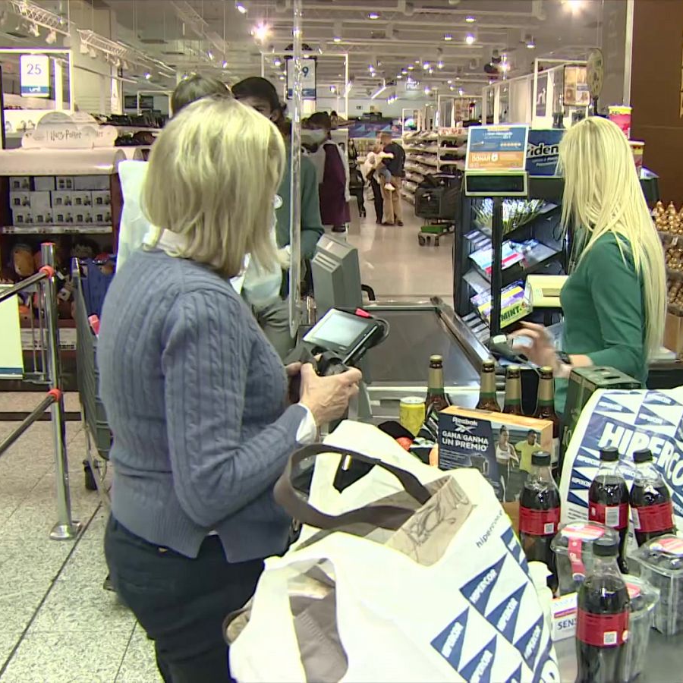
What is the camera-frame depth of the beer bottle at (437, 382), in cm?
217.8
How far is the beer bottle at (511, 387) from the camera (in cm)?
202.0
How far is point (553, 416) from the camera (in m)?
2.012
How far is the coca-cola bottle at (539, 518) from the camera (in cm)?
161.6
